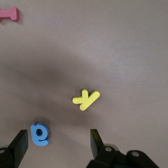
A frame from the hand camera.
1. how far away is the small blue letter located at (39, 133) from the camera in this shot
About 7.8 inches
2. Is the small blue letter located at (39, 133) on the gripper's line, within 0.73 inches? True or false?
False
